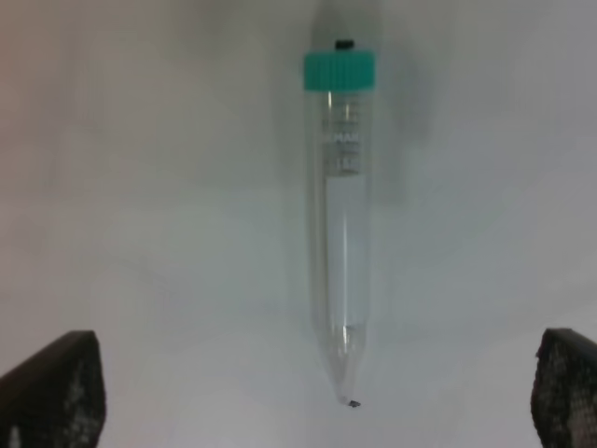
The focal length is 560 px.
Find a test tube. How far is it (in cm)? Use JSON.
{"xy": [340, 233], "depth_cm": 19.7}
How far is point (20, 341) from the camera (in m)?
0.214
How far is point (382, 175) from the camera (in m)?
0.192
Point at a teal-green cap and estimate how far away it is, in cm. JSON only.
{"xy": [339, 71], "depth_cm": 17.0}
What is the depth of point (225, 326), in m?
0.209
